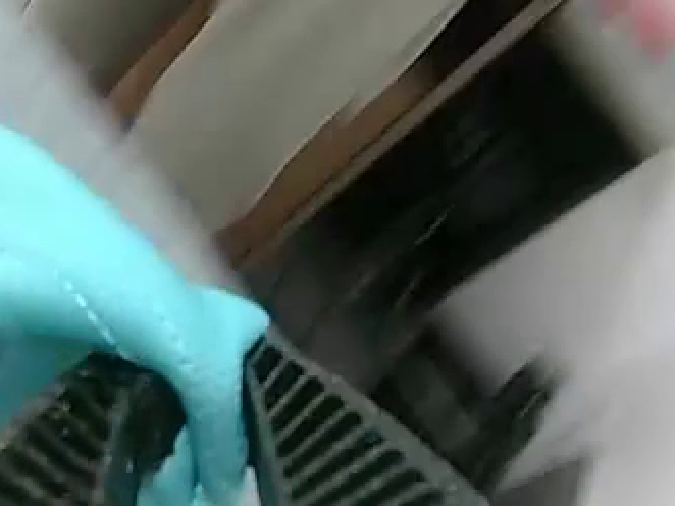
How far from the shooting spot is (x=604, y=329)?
4.120 feet

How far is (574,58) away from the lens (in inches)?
48.95

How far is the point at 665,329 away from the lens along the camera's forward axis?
115.5 centimetres

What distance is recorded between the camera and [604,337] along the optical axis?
4.089 feet

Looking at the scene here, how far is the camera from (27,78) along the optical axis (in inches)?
23.71

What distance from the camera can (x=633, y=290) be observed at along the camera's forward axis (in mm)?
1246

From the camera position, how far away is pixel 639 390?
3.739ft

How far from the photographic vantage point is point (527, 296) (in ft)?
4.695

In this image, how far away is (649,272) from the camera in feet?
4.058
